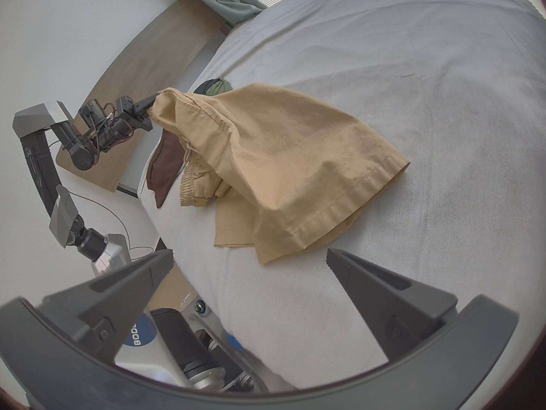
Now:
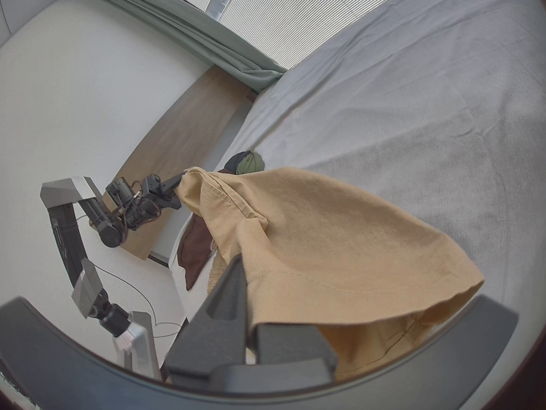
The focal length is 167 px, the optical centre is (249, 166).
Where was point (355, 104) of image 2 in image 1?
[323, 43]
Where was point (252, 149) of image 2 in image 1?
[221, 77]
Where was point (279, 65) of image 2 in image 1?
[260, 0]
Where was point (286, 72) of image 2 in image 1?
[265, 8]
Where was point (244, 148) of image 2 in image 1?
[214, 76]
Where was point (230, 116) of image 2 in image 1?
[201, 47]
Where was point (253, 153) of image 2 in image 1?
[222, 81]
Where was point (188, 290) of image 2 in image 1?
[158, 208]
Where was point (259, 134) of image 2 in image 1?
[230, 64]
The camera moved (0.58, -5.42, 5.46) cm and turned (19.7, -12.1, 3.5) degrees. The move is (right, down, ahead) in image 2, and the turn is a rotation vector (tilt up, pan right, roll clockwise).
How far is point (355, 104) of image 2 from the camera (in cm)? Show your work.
In image 1: (323, 43)
Lens distortion: too large to triangulate
Depth ≈ 31.9 cm
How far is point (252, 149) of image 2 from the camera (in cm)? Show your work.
In image 1: (221, 77)
Lens distortion: too large to triangulate
Depth ≈ 68.7 cm
